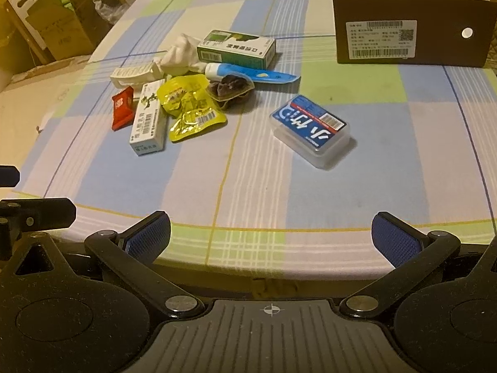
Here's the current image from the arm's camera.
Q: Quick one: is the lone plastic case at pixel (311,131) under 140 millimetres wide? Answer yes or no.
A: yes
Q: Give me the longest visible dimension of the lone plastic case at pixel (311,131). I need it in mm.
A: 88 millimetres
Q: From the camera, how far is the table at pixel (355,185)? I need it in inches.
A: 12.5 inches
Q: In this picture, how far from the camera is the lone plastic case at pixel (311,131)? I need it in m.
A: 0.333 metres
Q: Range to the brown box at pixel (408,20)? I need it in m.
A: 0.369 metres
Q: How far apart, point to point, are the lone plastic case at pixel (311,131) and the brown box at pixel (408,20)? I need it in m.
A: 0.214 metres
